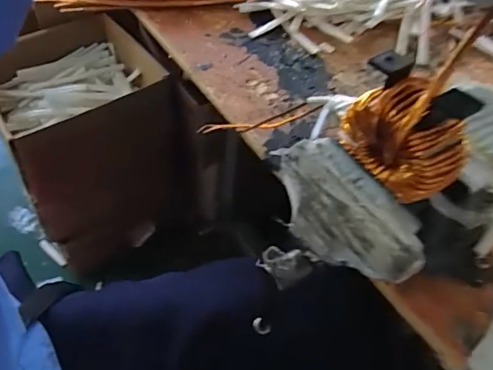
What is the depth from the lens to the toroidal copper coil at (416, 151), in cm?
29.0
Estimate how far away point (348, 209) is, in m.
0.300
